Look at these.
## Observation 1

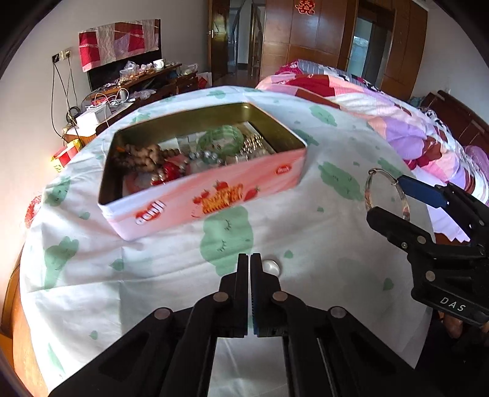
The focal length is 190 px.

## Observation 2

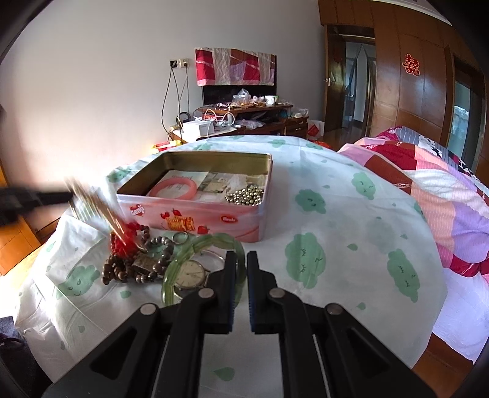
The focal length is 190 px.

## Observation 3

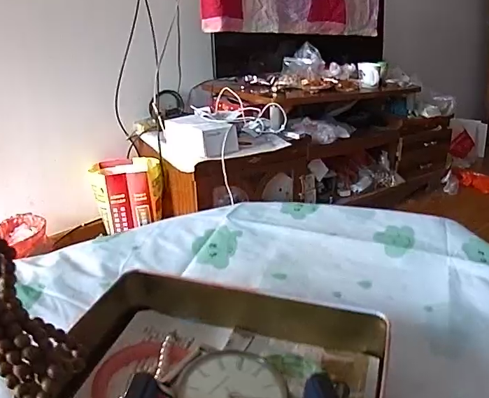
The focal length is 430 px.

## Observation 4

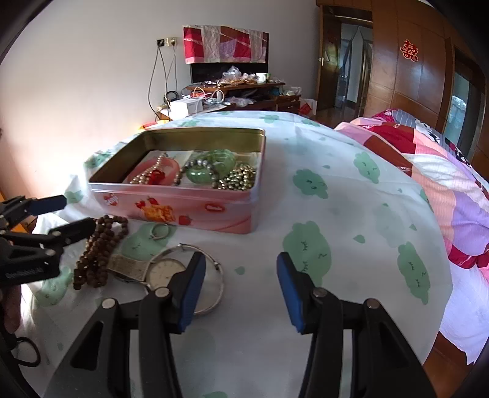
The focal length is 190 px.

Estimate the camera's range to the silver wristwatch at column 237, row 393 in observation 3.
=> ~10.9 centimetres
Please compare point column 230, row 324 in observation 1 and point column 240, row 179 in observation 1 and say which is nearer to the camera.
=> point column 230, row 324 in observation 1
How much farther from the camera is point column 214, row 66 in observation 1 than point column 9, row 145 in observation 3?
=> 116.9 centimetres
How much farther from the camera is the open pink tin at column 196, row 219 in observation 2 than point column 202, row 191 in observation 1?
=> 5.5 centimetres
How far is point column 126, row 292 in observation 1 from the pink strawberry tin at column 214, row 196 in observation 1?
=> ~10.8 centimetres
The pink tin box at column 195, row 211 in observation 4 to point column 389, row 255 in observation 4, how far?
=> ~19.1 centimetres
